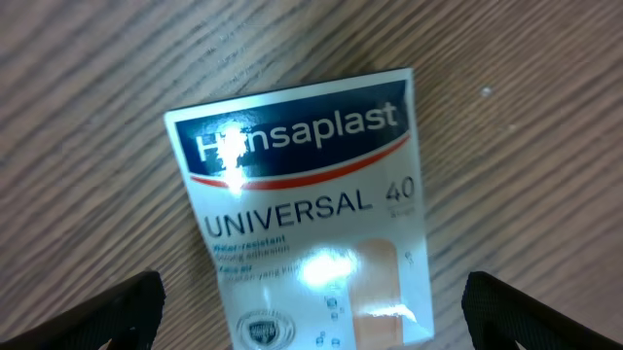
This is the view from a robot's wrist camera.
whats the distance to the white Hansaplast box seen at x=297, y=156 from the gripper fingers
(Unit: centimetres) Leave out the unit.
4.1
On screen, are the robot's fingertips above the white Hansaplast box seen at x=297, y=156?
no
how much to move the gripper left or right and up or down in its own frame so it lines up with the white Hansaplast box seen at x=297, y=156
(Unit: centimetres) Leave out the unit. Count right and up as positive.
[-0.4, 3.5]
